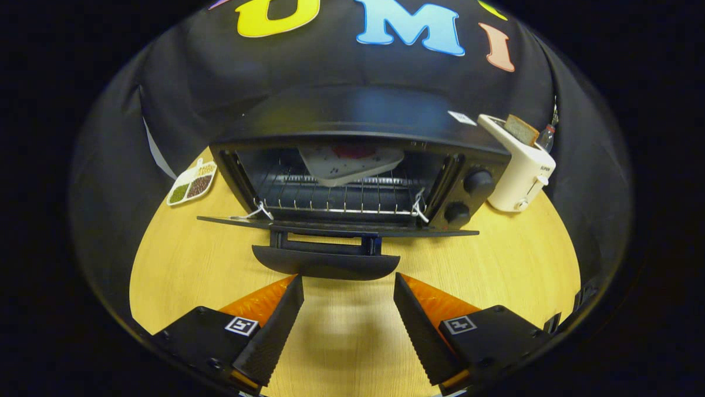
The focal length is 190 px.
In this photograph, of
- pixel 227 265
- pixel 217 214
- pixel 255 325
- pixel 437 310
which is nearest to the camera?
pixel 255 325

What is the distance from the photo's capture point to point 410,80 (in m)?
0.480

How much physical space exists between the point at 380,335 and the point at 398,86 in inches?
27.56

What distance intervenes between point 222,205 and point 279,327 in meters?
0.309

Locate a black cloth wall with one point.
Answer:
[165, 86]

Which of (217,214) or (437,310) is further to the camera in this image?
(217,214)

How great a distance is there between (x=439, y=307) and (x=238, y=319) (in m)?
0.112

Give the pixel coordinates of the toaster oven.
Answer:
(353, 180)

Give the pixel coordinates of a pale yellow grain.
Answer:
(499, 268)

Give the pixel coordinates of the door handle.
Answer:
(325, 266)

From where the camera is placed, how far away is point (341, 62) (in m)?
0.439

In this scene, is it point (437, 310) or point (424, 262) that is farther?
point (424, 262)

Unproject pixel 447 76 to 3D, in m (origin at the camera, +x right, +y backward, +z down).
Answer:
(0.327, -0.447, -0.485)

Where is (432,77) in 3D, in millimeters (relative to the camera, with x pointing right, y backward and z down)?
(269, -461, -469)

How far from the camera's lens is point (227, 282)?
180 millimetres

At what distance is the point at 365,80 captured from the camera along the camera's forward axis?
19.36 inches

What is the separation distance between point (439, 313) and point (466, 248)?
196 mm

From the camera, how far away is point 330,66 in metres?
0.448

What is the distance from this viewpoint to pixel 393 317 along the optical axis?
16.2 cm

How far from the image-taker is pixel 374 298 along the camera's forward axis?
0.183m

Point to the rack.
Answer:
[341,200]

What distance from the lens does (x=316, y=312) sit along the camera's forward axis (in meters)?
0.167
